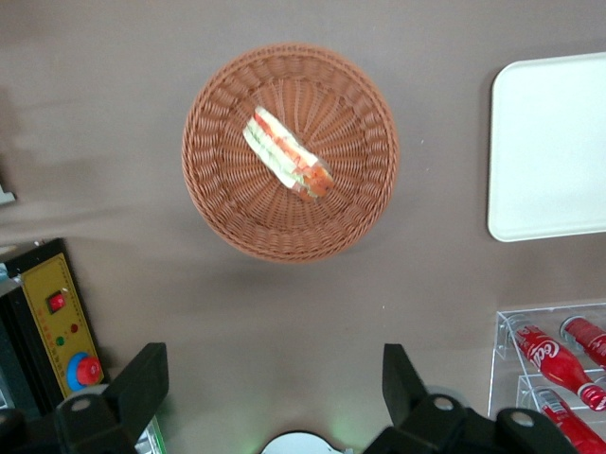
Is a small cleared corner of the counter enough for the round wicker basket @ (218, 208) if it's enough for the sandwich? no
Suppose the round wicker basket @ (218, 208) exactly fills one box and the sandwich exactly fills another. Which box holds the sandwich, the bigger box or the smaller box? the smaller box
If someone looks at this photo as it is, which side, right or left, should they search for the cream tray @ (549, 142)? right
